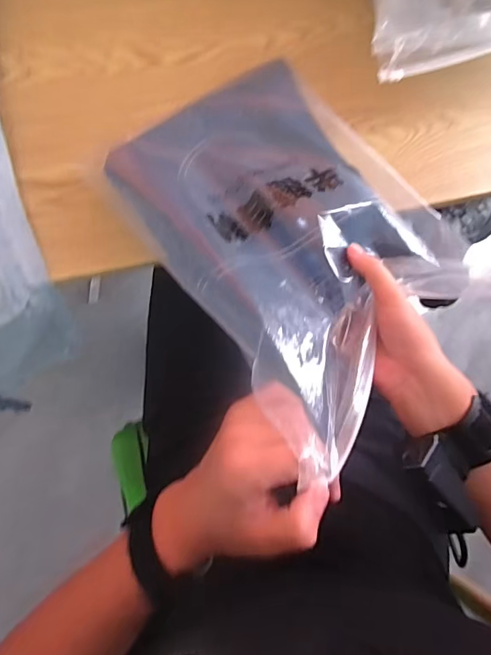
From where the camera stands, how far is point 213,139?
406 mm

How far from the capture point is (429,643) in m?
0.276

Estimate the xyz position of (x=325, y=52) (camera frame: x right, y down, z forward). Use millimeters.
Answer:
(104, -361, 480)

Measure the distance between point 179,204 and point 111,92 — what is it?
0.712 ft

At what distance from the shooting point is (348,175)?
403 mm

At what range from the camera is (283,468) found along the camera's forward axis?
0.947ft

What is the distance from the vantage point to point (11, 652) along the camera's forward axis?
0.365m

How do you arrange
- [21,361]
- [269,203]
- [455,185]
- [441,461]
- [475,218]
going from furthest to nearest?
[475,218]
[21,361]
[455,185]
[269,203]
[441,461]

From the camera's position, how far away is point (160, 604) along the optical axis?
350 mm

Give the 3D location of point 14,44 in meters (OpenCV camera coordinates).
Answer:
(-0.294, -0.360, 0.478)

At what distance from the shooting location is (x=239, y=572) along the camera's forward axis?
0.357 meters

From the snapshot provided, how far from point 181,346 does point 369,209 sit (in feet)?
0.938

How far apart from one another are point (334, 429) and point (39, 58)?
1.767 feet

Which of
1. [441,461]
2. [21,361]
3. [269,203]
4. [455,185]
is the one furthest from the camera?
[21,361]

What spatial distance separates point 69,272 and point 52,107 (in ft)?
0.676

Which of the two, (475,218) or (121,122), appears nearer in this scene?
(121,122)

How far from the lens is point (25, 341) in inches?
20.20

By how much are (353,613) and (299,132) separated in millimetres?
389

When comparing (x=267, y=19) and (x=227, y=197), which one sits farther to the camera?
(x=267, y=19)

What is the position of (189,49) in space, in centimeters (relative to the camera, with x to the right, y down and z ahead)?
(-7.4, -36.2, 48.3)

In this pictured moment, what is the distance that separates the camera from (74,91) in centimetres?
46.7

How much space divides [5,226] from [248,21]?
15.50 inches

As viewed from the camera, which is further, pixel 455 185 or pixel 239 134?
pixel 455 185
